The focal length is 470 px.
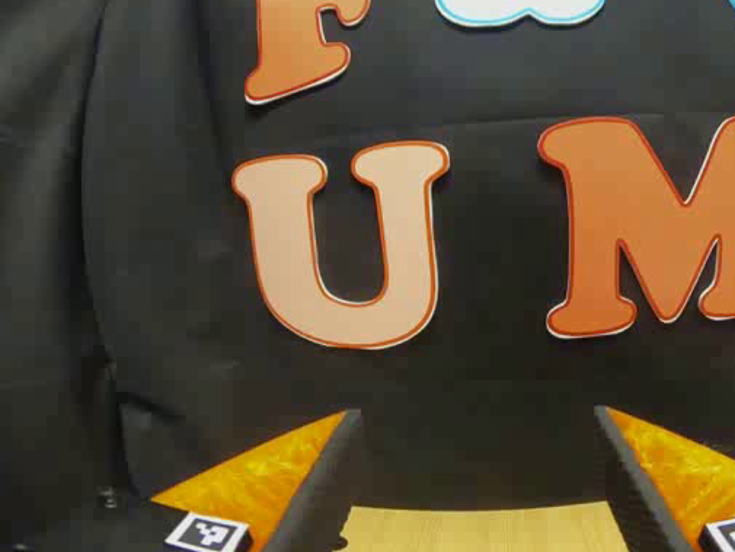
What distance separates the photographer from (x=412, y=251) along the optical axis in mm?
551

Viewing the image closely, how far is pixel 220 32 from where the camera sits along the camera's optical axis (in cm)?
60.8

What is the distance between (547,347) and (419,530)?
359 millimetres

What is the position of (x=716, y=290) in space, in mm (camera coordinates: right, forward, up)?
(417, 450, -35)

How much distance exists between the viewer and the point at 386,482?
0.624 meters

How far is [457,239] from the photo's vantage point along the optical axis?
0.532m

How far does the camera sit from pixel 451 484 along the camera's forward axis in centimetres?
60.3

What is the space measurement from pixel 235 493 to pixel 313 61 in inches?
23.48

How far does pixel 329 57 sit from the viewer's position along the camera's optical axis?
1.812ft

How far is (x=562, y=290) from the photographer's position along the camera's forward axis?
508 mm

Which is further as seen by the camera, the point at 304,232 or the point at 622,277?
the point at 304,232

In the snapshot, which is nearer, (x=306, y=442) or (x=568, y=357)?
(x=306, y=442)

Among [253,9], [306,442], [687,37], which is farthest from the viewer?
[253,9]

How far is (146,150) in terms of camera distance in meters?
0.633

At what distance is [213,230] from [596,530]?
742 millimetres

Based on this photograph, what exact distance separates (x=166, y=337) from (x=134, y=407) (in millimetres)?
158

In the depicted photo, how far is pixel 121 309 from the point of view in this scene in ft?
2.116

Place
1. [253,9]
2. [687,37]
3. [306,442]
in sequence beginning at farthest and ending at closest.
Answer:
[253,9] > [687,37] > [306,442]

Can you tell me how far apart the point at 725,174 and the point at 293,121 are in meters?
0.559

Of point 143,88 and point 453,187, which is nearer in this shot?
point 453,187

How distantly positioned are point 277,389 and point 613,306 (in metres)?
0.461

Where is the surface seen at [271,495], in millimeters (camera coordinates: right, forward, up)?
(-27, 103, -62)

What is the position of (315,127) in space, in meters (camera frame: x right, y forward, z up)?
(-0.074, 0.571, 0.212)
